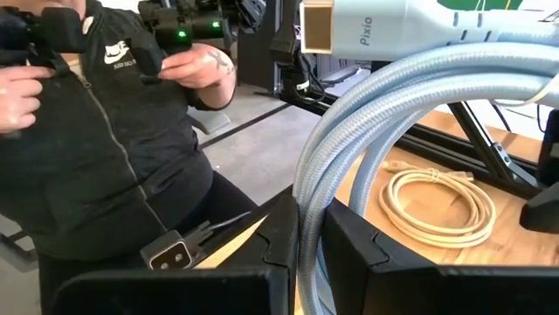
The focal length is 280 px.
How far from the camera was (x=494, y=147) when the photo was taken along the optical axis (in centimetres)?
43.5

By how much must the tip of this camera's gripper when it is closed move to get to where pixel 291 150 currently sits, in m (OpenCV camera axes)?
(0.027, -0.074, 1.844)

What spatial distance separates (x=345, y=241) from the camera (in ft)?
0.233

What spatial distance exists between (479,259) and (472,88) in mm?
363

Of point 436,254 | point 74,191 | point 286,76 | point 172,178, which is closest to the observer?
point 436,254

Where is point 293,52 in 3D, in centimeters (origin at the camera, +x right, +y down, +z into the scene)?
(2.0, -25.8, 68.5)

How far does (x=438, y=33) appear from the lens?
0.267ft

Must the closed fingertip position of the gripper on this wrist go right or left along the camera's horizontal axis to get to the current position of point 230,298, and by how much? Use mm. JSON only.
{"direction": "left", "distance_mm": 18}

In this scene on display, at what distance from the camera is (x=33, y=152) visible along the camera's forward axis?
516 millimetres

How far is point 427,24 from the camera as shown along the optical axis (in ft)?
0.265

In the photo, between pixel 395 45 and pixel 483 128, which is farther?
pixel 483 128

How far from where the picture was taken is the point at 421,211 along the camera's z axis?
16.61 inches

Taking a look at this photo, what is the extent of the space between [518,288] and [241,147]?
2.064 meters

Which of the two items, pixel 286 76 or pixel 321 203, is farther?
pixel 286 76

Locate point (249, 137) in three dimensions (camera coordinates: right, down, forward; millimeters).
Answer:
(-280, -163, 2174)

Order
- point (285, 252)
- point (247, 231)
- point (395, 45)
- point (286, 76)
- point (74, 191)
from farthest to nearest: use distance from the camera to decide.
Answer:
point (286, 76)
point (74, 191)
point (247, 231)
point (395, 45)
point (285, 252)

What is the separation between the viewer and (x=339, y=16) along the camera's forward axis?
0.294 feet

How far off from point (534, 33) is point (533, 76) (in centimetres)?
1.2

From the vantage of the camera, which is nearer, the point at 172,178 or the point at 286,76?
the point at 172,178

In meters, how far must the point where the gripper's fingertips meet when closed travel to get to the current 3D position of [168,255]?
0.283

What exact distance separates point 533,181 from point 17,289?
188.0cm

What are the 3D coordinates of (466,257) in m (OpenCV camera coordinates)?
(0.229, 0.125, 0.353)

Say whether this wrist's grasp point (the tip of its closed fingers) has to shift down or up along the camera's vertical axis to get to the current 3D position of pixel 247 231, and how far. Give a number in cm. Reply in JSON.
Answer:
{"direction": "down", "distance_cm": 8.8}

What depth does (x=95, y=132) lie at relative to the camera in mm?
551

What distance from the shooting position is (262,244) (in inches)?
2.63

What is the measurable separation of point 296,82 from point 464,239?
1.685 feet

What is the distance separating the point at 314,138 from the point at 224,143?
208.7 centimetres
